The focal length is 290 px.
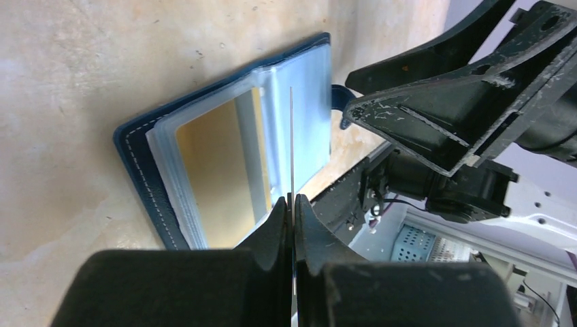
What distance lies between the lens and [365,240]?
0.47 m

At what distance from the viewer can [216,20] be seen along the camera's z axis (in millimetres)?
132

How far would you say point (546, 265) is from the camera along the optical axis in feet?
2.26

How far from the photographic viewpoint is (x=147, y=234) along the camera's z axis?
132 mm

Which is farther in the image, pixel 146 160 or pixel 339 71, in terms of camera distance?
pixel 339 71

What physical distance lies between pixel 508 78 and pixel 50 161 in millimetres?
208

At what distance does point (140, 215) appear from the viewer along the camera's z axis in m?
0.13

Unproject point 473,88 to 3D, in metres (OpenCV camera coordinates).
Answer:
(0.104, -0.043, 0.168)

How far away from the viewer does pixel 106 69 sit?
100 millimetres

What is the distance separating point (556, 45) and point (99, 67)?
19.9cm

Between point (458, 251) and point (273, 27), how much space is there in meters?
0.76

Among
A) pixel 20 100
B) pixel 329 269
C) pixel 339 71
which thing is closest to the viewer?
pixel 329 269

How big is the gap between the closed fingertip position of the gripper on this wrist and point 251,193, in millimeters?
35

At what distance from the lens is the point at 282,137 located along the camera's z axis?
0.19m

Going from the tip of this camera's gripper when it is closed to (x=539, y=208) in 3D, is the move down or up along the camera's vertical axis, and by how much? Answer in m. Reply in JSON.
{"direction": "down", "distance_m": 0.034}

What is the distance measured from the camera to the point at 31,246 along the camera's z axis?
9.6 cm

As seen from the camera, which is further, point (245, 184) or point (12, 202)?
point (245, 184)

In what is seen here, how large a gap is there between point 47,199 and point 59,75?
1.61 inches

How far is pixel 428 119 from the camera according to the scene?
182 mm

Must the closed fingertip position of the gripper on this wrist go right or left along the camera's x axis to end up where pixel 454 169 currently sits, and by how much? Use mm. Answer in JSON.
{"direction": "right", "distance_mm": 103}

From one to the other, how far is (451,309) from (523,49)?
0.17 m

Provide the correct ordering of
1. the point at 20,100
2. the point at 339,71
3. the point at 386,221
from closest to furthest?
the point at 20,100
the point at 339,71
the point at 386,221

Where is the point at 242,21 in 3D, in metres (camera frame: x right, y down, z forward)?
(-0.025, -0.070, 0.144)

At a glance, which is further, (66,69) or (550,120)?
(550,120)

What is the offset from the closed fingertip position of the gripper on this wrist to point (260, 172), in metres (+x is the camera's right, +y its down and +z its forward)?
(-0.020, -0.014, 0.026)

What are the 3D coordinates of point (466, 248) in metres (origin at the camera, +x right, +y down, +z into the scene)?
(0.434, 0.212, 0.730)

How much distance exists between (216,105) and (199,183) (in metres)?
0.04
